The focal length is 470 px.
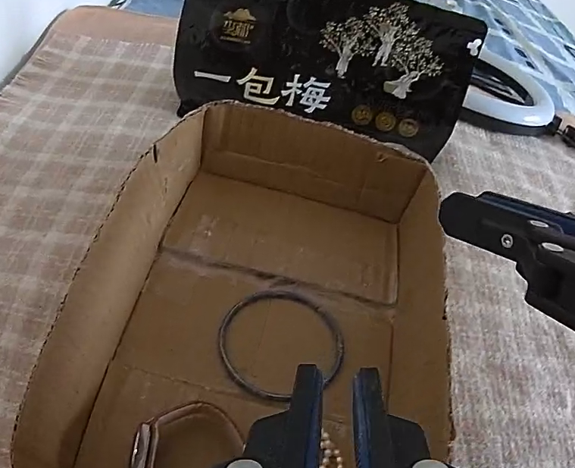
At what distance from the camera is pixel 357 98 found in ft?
1.176

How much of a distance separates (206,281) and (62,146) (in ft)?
0.580

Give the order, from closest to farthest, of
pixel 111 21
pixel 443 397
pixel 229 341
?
pixel 443 397
pixel 229 341
pixel 111 21

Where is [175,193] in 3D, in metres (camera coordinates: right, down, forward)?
(-0.074, -0.027, 0.300)

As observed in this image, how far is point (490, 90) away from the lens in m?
0.548

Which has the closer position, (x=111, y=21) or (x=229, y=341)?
(x=229, y=341)

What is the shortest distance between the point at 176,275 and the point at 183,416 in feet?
0.314

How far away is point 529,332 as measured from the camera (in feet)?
0.974

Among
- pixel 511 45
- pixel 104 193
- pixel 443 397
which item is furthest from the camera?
pixel 511 45

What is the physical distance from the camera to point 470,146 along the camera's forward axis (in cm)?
44.1

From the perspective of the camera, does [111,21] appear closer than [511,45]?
Yes

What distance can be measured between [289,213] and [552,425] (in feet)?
0.750

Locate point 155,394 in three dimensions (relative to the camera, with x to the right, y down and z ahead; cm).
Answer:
(-6.9, 8.1, 22.5)

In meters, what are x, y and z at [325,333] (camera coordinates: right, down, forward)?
(0.022, 0.057, 0.266)

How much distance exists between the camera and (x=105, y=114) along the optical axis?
0.373 m

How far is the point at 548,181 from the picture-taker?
1.427ft

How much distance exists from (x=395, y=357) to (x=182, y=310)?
125 millimetres

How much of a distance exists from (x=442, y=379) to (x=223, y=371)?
11.4cm

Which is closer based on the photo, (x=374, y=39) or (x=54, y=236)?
(x=54, y=236)

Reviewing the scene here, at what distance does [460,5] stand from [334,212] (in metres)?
0.796

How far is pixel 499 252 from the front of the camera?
0.523ft

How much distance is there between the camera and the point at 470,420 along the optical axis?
245mm

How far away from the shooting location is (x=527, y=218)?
154 mm
